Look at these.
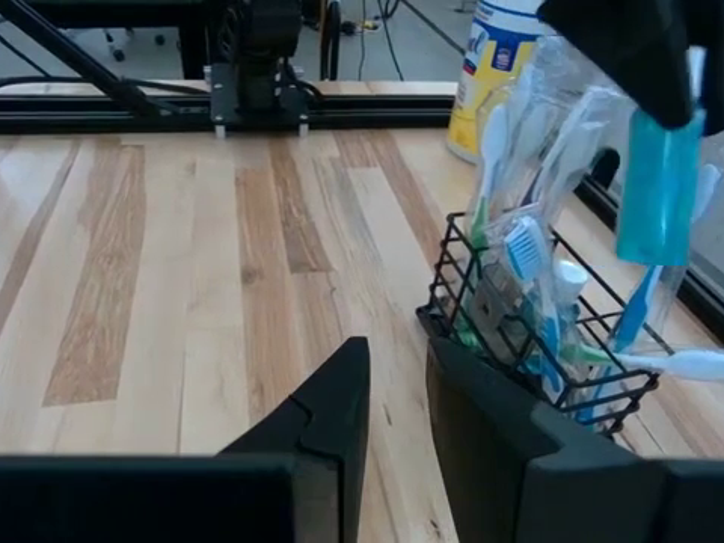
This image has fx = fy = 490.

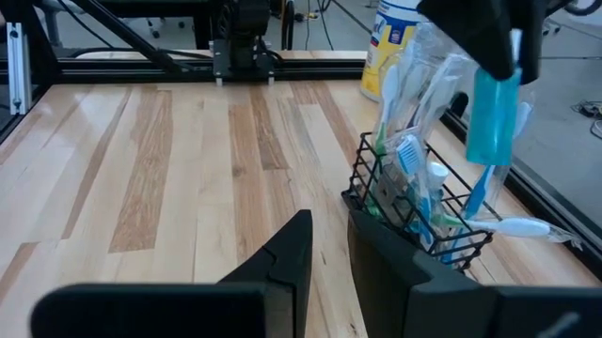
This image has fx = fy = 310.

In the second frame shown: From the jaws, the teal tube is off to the right as seen in the photo.
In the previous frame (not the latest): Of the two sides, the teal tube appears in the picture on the right.
